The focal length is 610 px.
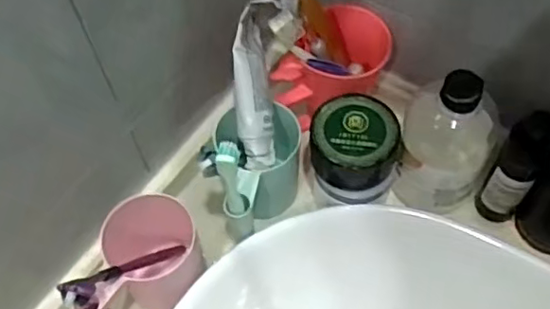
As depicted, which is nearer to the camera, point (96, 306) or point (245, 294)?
point (96, 306)

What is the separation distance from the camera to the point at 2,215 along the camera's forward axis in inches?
17.61

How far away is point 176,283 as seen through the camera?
567 millimetres

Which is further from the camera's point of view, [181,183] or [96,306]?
[181,183]

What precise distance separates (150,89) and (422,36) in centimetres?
25.6

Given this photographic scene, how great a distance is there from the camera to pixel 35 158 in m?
0.449

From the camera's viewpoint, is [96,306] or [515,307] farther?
[515,307]

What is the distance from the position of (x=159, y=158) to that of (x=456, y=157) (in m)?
0.266

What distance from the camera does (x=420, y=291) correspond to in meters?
0.561

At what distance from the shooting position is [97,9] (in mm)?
415

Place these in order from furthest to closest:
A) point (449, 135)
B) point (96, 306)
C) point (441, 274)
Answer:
point (441, 274) > point (449, 135) > point (96, 306)

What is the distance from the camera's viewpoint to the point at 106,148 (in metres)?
0.502

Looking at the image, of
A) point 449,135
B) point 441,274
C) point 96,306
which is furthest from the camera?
point 441,274

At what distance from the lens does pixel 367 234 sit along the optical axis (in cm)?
56.0

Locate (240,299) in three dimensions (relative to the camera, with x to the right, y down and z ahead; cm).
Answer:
(-2.9, 12.3, 51.5)

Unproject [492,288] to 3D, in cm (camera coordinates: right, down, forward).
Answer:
(19.9, 12.2, 55.4)

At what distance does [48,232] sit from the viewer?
19.43 inches

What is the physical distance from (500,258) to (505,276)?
17 mm

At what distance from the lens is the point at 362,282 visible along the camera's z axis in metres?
0.556

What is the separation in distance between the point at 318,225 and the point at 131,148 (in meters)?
0.179

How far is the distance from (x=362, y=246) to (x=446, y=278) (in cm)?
8.4

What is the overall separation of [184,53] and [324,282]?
0.239 metres

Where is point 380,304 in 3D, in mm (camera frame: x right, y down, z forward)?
(96, 138, 557)
